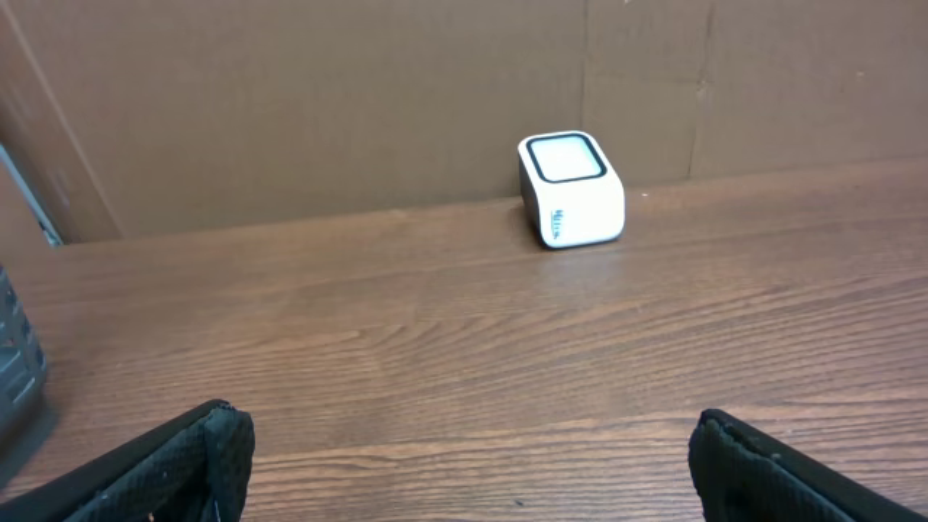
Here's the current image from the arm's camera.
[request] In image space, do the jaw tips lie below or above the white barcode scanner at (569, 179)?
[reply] below
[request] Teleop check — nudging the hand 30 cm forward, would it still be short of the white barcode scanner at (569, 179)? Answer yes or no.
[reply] yes
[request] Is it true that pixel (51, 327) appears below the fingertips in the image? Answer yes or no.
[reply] no
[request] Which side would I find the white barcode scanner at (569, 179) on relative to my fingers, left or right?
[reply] right
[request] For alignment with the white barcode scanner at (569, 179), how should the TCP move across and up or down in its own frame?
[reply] 10.6 cm to the right; 6.4 cm down
